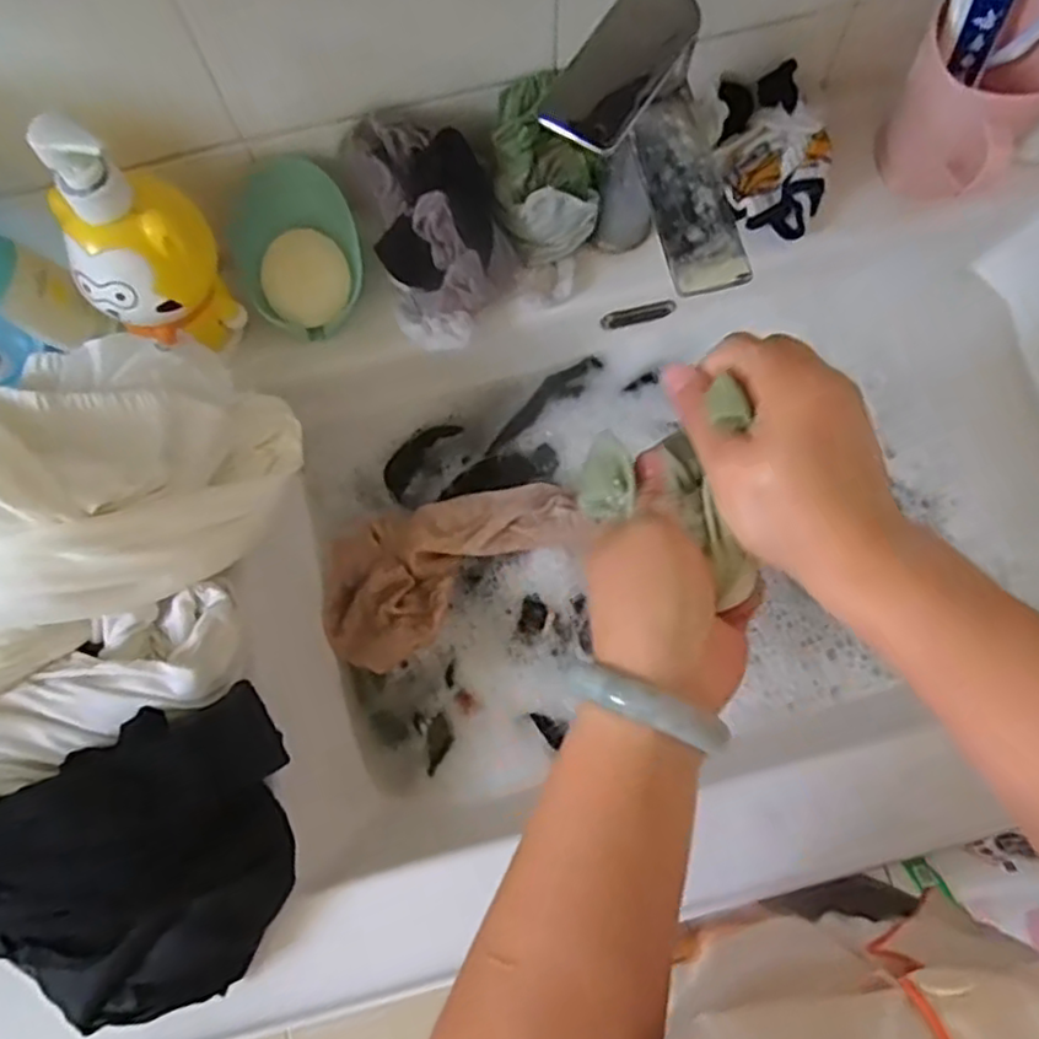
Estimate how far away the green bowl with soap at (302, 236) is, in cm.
53.8
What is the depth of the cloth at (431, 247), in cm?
51.5
